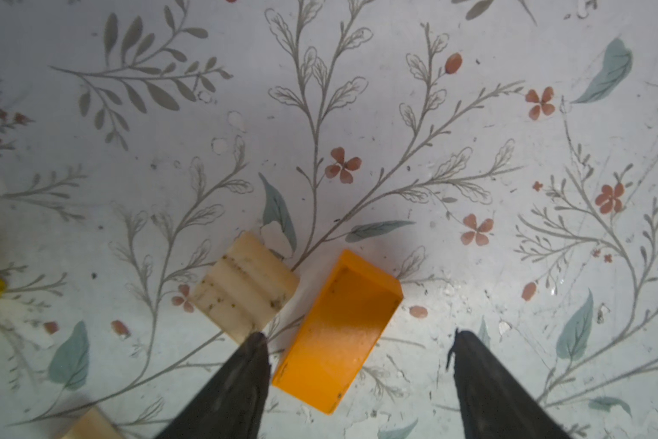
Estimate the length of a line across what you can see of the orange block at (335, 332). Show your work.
Actual span ≈ 3.0 cm
Edges: (306, 315), (371, 352)
Span in the image = √((371 - 306)² + (352 - 315)²) = 75 px
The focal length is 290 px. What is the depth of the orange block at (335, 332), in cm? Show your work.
Depth = focal length · actual span / span in the image = 290 · 3.0 / 75 = 11.6 cm
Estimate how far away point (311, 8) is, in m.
0.110
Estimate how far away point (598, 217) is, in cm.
12.4
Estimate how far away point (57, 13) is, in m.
0.109
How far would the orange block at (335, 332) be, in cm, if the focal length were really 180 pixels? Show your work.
Depth = focal length · actual span / span in the image = 180 · 3.0 / 75 = 7.2 cm
